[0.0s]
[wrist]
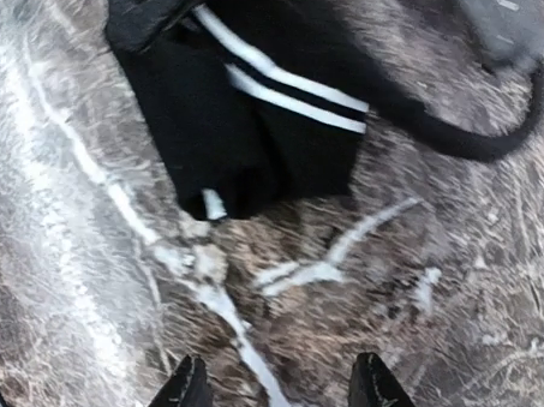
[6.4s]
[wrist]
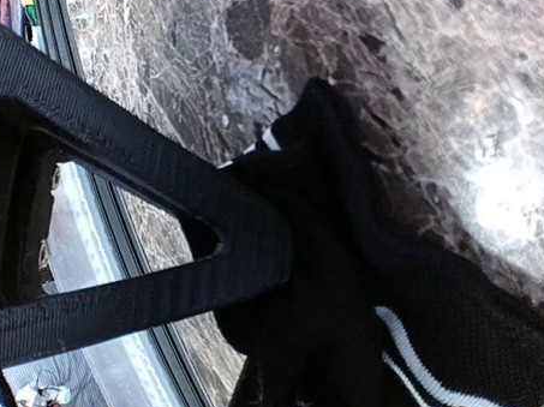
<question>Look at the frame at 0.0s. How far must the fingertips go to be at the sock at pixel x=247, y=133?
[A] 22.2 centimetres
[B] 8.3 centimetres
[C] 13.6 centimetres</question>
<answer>[B] 8.3 centimetres</answer>
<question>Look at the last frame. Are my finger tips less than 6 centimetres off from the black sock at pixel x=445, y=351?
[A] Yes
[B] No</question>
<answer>[A] Yes</answer>
